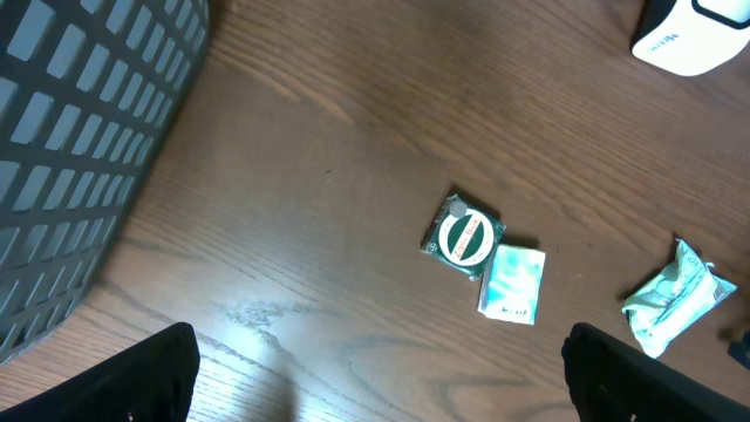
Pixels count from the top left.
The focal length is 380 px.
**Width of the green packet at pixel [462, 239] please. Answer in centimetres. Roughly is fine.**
7

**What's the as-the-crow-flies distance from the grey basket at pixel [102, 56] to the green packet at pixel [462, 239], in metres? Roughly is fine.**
0.31

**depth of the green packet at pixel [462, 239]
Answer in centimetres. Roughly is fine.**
38

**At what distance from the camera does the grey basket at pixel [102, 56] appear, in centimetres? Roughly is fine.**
21

